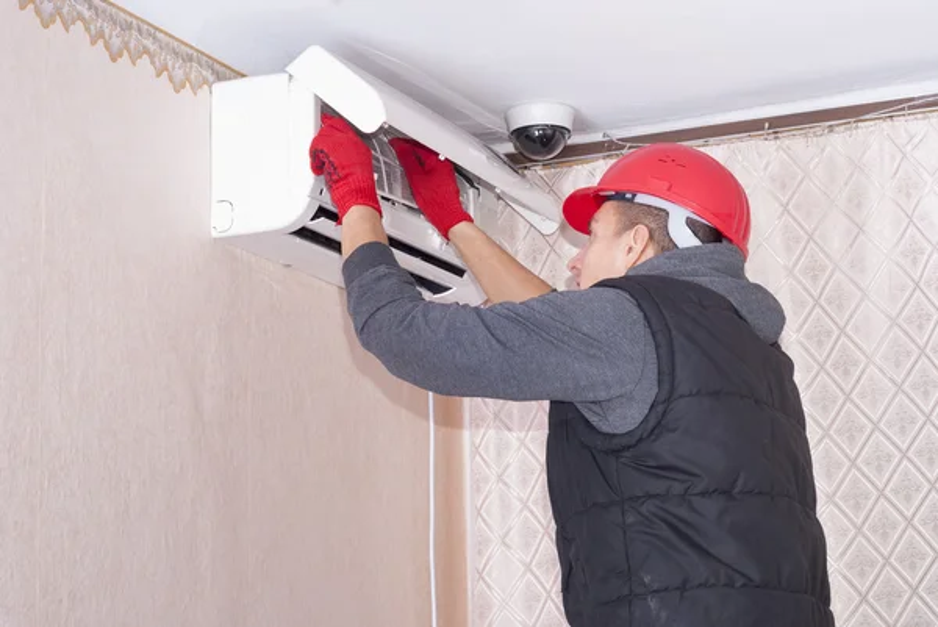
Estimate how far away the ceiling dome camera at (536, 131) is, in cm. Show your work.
Edges: (504, 119), (574, 119)
Real size ~ 14.1 cm
Apparent size = 574 - 504 = 70 px
Focal length ~ 1170 px
Distance from the camera = focal length * real size / apparent size = 1170 * 14.1 / 70 = 235.7 cm
